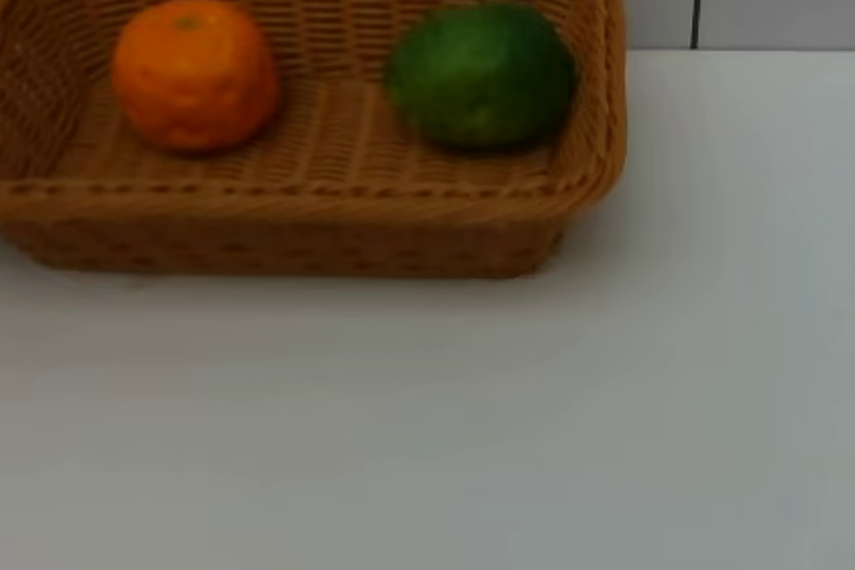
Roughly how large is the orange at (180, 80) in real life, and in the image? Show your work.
Actual size ≈ 7.0 cm
Endpoints: (120, 101), (269, 51)
Size in pixels = sqrt((269 - 120)^2 + (101 - 51)^2) = 157 px
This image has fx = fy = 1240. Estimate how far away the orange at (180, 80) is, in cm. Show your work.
Distance from the camera = focal length * actual size / size in pixels = 1240 * 7.0 / 157 = 55.3 cm
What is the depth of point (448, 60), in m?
0.558
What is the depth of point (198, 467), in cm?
47.2
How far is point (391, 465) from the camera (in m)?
0.474
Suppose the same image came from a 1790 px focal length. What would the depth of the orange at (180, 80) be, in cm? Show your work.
Distance from the camera = focal length * actual size / size in pixels = 1790 * 7.0 / 157 = 79.8 cm
